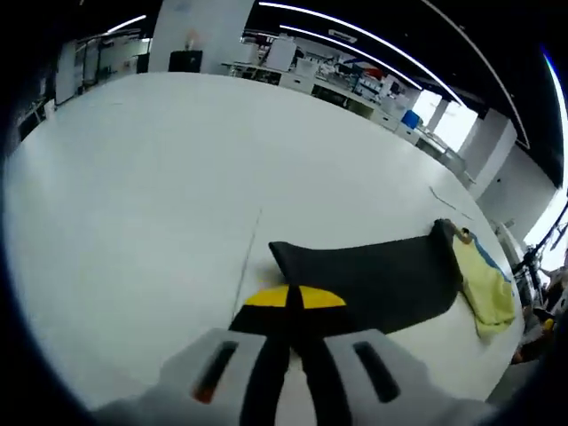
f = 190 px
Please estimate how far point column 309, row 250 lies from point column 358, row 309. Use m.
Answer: 0.072 m
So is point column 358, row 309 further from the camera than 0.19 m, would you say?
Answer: no
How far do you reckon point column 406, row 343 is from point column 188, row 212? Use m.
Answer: 0.255 m
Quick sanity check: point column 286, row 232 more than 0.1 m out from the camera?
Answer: yes
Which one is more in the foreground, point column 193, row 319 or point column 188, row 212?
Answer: point column 193, row 319
